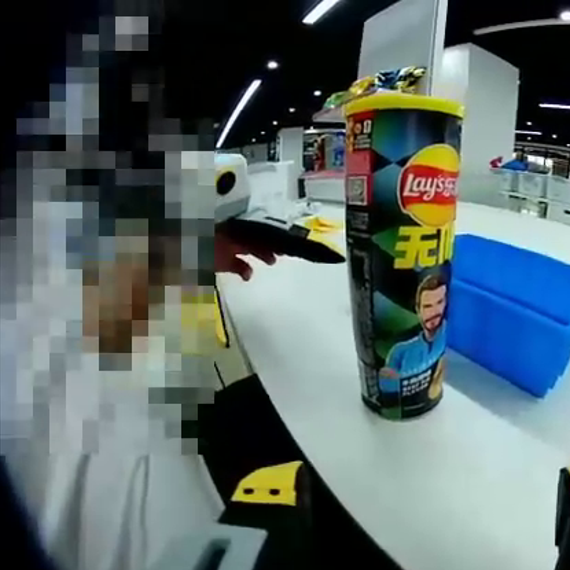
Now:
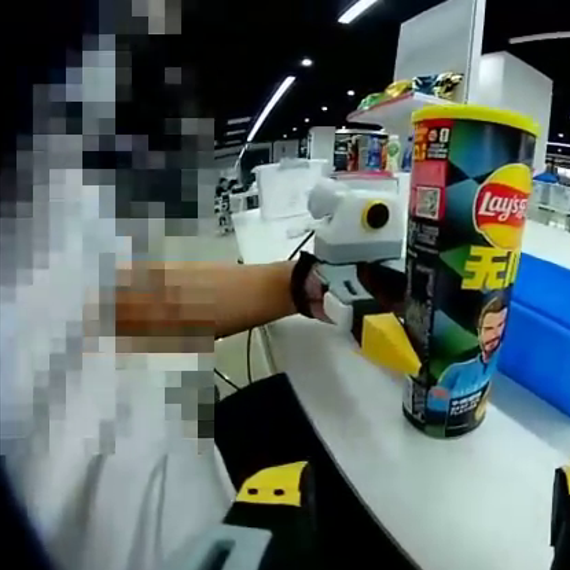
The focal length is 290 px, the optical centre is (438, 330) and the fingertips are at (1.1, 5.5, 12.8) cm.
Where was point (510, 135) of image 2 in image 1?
[434, 120]
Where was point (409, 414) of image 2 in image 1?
[366, 398]
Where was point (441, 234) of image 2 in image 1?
[371, 218]
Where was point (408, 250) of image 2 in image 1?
[347, 238]
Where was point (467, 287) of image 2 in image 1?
[400, 267]
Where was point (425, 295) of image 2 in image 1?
[363, 279]
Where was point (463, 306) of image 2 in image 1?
[399, 286]
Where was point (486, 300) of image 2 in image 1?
[421, 277]
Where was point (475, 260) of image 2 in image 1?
[405, 239]
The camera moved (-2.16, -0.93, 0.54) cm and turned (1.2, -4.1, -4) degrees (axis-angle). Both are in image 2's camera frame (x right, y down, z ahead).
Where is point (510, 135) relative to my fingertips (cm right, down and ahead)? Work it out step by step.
Match in image 1: (434, 120)
Lens distortion: too large to triangulate
Depth ≈ 10.8 cm
Right of the camera ≈ 3.3 cm
Down from the camera ≈ -8.9 cm
Offset = (right, down, depth) − fingertips = (3.3, -8.9, 10.8) − (1.1, 5.5, 12.8) = (2.2, -14.4, -2.0) cm
Is that point where the fingertips would close? no
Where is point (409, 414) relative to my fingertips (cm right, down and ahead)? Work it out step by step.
Match in image 1: (366, 398)
Lens distortion: too large to triangulate
Depth ≈ 20.6 cm
Right of the camera ≈ -2.1 cm
Down from the camera ≈ 6.2 cm
Offset = (right, down, depth) − fingertips = (-2.1, 6.2, 20.6) − (1.1, 5.5, 12.8) = (-3.2, 0.7, 7.8) cm
Is that point where the fingertips would close? no
